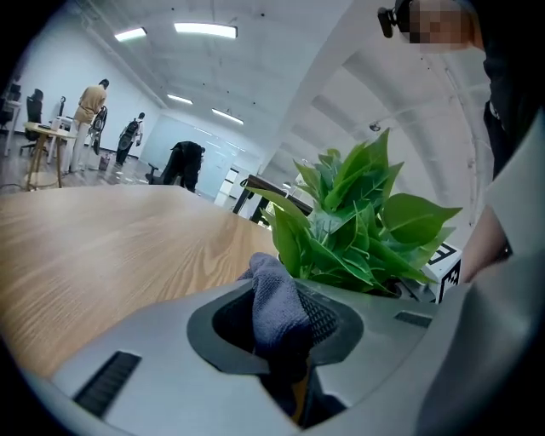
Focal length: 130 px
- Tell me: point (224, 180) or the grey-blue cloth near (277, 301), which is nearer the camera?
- The grey-blue cloth near (277, 301)
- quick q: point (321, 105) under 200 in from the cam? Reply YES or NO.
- YES
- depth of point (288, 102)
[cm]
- 283.4 cm
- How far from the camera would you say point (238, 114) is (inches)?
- 148.4 in
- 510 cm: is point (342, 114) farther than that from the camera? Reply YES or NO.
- NO
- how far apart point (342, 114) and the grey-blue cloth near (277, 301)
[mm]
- 3848 mm
